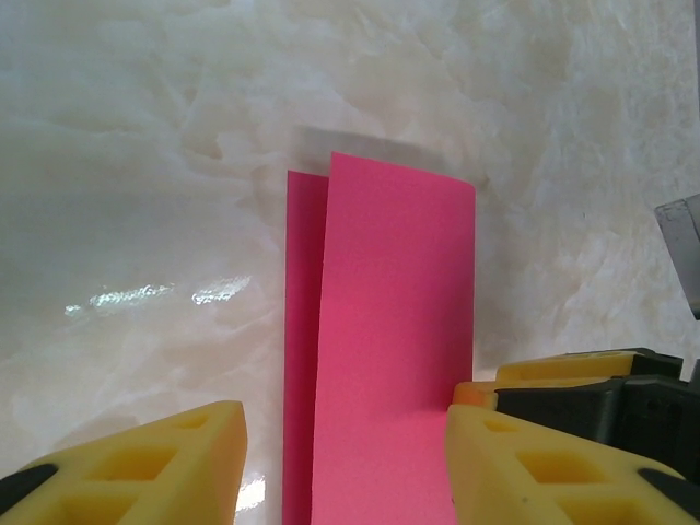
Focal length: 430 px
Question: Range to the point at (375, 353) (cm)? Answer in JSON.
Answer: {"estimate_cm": 17.2}

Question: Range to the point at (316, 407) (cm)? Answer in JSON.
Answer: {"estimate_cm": 16.2}

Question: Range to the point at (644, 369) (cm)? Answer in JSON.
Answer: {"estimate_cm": 17.0}

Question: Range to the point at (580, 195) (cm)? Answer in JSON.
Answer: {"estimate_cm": 30.3}

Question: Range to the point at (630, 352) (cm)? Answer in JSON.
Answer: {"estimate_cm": 18.0}

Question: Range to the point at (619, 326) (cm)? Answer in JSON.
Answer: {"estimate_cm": 33.7}

